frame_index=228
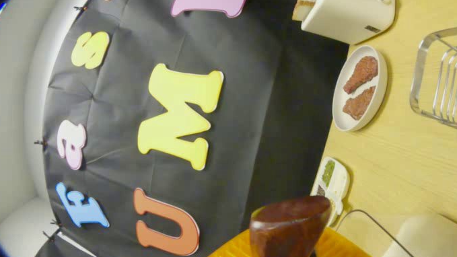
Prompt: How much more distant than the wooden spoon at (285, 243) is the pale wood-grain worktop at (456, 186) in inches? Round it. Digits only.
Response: 2

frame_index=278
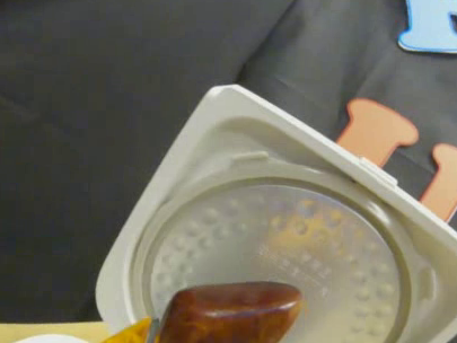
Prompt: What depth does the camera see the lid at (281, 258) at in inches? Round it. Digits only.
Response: 8

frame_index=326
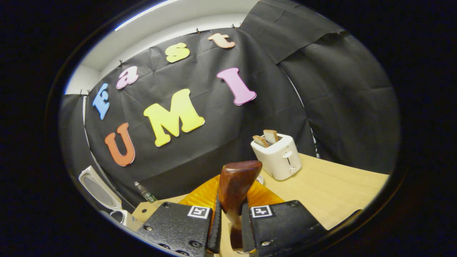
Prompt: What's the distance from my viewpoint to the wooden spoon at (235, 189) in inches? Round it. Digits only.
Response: 3

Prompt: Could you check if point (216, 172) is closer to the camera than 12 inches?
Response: No

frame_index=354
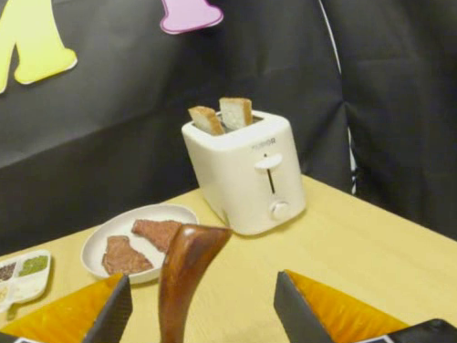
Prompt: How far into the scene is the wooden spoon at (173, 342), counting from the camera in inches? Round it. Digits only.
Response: 5

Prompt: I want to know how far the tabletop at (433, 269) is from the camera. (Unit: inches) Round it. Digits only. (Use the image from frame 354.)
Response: 10

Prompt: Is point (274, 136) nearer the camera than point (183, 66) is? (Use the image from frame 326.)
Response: Yes

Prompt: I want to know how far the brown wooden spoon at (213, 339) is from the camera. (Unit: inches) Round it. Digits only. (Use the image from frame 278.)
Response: 3

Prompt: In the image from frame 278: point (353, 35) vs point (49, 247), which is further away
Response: point (353, 35)

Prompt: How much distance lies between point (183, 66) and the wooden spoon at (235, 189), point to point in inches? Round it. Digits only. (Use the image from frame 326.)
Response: 35

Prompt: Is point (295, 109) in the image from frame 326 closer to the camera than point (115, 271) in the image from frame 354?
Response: No

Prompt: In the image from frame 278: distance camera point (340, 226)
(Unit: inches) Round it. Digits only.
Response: 8

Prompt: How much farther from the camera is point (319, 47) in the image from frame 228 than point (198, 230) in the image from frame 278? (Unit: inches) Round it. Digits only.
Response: 16

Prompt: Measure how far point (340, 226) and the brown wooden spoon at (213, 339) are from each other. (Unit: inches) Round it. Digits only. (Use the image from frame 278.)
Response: 6

